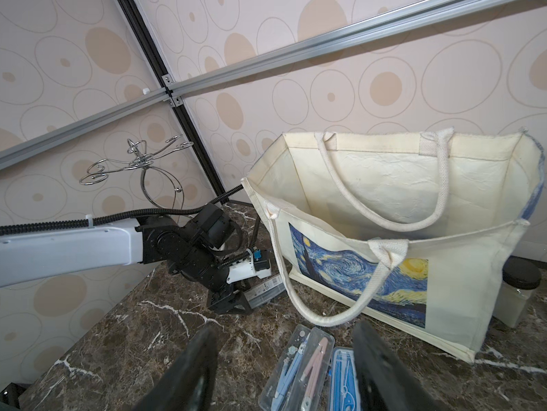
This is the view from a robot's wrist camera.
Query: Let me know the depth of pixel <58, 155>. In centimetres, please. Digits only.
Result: 60.0
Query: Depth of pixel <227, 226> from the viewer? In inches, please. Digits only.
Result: 17.6
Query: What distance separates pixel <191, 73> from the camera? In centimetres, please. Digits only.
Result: 68.7
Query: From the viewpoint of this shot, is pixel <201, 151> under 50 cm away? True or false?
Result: false
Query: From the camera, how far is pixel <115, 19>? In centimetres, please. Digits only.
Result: 64.9
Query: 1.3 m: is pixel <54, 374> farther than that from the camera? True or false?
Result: false
